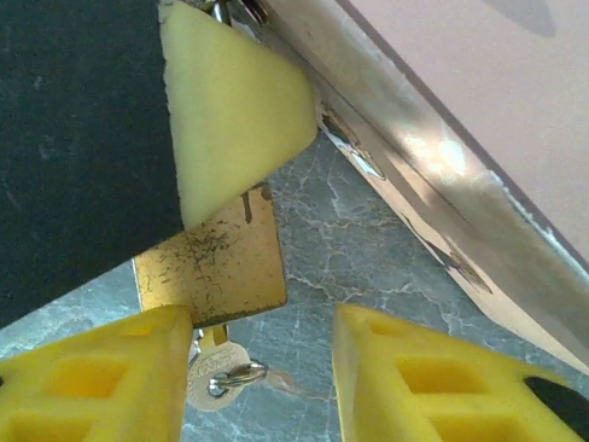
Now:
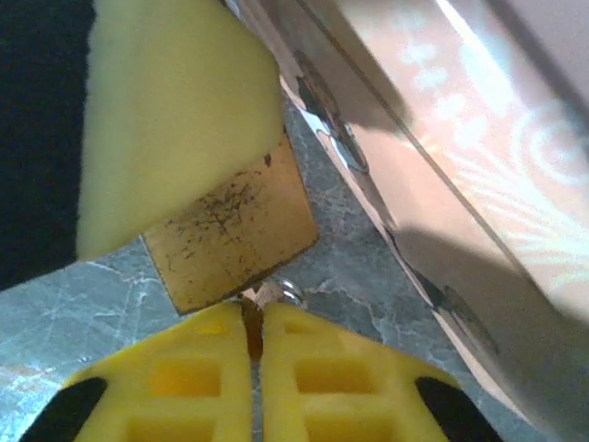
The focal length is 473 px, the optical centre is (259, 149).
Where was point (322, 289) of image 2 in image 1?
[404, 290]
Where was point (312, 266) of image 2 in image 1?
[396, 272]
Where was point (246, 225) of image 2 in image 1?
moved
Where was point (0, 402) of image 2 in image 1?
hidden
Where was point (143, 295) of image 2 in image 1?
hidden
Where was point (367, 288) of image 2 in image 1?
[438, 290]
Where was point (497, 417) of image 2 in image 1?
hidden
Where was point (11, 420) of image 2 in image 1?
hidden
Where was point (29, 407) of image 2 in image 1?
hidden
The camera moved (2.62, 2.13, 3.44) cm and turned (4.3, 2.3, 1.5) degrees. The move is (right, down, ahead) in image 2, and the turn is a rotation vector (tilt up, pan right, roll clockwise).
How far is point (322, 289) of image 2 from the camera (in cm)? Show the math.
Match in image 1: (404, 290)
Lens distortion: small
Corrected for the turn = (404, 290) rotated by (-4.3, -2.3, -1.5) degrees = (391, 324)
Disparity in x = 391 - 322 = 69 px
Pixels from centre = 391 - 259 = 132 px
Depth = (focal length × move right - pixels from centre × move ahead) / disparity = (473 × 2.62 - 132 × 3.44) / 69 = (1239.26 - 454.08) / 69 = 785.18 / 69 = 11.4 cm
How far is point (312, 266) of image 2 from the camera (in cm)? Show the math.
Match in image 1: (396, 272)
Lens distortion: small
Corrected for the turn = (396, 272) rotated by (-4.3, -2.3, -1.5) degrees = (382, 306)
Disparity in x = 382 - 312 = 70 px
Pixels from centre = 382 - 259 = 123 px
Depth = (focal length × move right - pixels from centre × move ahead) / disparity = (473 × 2.62 - 123 × 3.44) / 70 = (1239.26 - 423.12) / 70 = 816.14 / 70 = 11.7 cm
